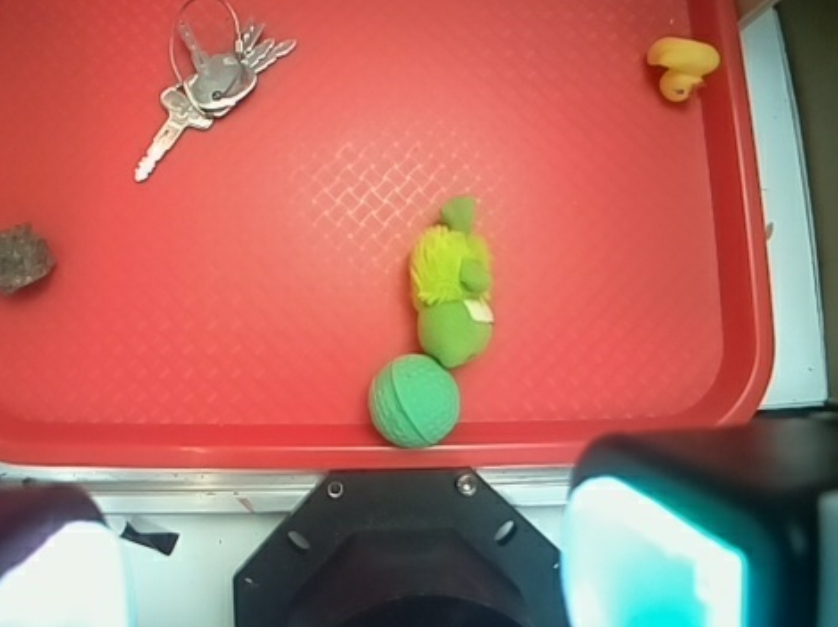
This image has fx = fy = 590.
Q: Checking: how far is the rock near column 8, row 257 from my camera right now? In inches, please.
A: It's about 10 in away.
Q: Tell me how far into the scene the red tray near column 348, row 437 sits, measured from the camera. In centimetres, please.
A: I'd estimate 26 cm.
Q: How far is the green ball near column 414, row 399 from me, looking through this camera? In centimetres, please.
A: That's 24 cm.
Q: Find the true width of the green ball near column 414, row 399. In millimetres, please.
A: The green ball near column 414, row 399: about 38 mm.
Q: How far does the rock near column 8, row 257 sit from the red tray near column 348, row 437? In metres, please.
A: Looks like 0.18 m.
